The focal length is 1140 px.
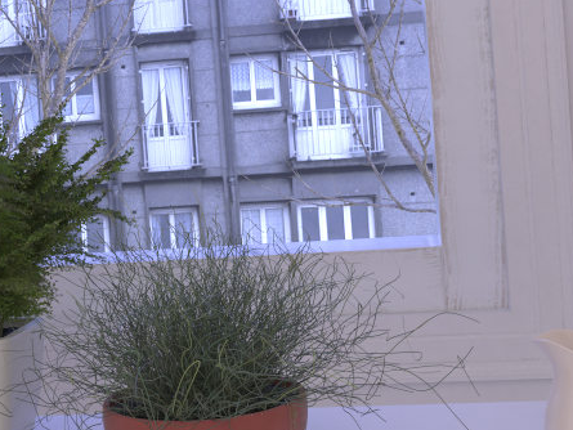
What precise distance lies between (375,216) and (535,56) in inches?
134

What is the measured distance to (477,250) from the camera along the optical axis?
195 centimetres

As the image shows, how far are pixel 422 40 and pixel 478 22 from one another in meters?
3.31

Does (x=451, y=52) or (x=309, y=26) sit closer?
(x=451, y=52)

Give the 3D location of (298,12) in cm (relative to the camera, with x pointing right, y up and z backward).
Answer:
(5, 93, -523)

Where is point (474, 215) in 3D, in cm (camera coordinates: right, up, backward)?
(31, 0, -195)

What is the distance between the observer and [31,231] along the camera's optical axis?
1505 millimetres

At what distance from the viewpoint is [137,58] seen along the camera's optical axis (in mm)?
5313

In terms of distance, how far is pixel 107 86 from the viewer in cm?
534

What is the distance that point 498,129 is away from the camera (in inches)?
74.8

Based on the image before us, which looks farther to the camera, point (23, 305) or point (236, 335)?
point (23, 305)

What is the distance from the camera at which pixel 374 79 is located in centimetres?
348

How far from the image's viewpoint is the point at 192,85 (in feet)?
17.4

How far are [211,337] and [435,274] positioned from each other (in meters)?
0.75

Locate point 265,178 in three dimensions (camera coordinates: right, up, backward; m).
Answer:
(-0.10, 0.17, -5.31)

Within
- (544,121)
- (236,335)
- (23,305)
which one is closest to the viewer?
(236,335)

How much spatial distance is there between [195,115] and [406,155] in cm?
99

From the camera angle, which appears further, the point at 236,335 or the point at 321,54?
the point at 321,54

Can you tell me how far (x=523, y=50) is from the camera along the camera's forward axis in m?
1.88

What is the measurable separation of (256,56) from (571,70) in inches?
137

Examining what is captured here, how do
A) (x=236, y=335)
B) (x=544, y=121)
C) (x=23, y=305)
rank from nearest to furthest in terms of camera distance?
(x=236, y=335) < (x=23, y=305) < (x=544, y=121)

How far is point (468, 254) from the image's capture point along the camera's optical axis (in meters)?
1.96

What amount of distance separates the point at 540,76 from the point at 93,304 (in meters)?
0.86
